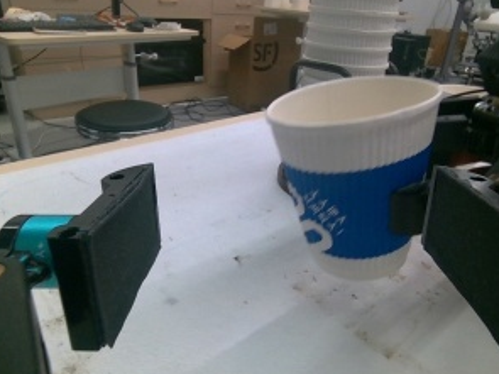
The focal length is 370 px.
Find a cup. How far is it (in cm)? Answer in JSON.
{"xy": [352, 124], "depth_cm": 14.8}
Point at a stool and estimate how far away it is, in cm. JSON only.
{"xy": [112, 119], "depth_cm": 118.7}
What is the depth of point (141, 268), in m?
0.090
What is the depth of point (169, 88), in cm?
282.0
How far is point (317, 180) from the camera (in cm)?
16.9
